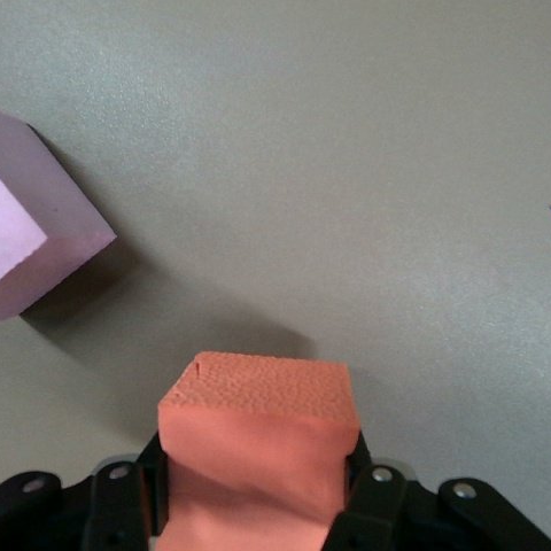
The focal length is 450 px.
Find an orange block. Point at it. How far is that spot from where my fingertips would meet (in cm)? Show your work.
Where the fingertips would meet: at (262, 448), depth: about 16.4 cm
Orange block: at (260, 429), depth: about 12.5 cm
Ahead = object depth - fingertip depth = 12.5 - 16.4 = -3.9 cm
Right of the fingertips: about 0.2 cm
Down from the fingertips: about -2.0 cm
Distance = sqrt(ahead^2 + right^2 + down^2) = sqrt((-3.9)^2 + 0.2^2 + (-2.0)^2) = 4.4 cm
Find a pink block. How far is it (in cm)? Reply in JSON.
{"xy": [9, 226], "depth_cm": 13.9}
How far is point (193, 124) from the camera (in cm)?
19.2
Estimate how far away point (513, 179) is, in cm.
19.5
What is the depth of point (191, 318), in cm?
20.1
